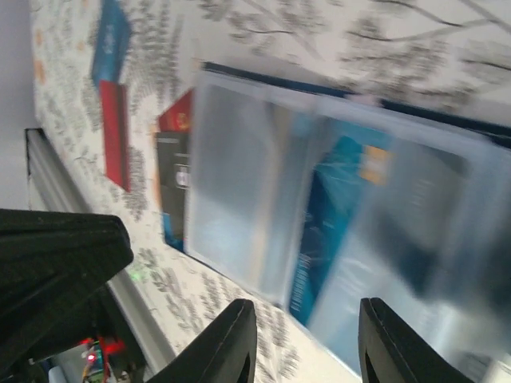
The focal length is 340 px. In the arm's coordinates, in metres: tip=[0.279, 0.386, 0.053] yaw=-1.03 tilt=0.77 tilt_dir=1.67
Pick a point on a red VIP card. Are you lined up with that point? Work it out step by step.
Red VIP card: at (113, 92)
Where the gripper would land, going straight down: (368, 285)
Gap right in the picture ≈ -0.240 m
Gap up in the picture ≈ 0.093 m
Picture right, in the arm's axes = (cos(yaw), sin(yaw)) = (cos(-1.03), sin(-1.03)) = (0.515, -0.857)
Picture up, in the arm's axes = (-sin(yaw), cos(yaw)) = (0.857, 0.515)
Move = gap right * picture right + gap up * picture up = -0.240 * (0.515, -0.857) + 0.093 * (0.857, 0.515) = (-0.044, 0.254) m
New position = tip + move = (0.279, 0.386) + (-0.044, 0.254) = (0.235, 0.640) m
Distance to move = sqrt((-0.044)^2 + 0.254^2) = 0.258 m
Lined up (within 0.02 m)? 0.258 >= 0.02, so no
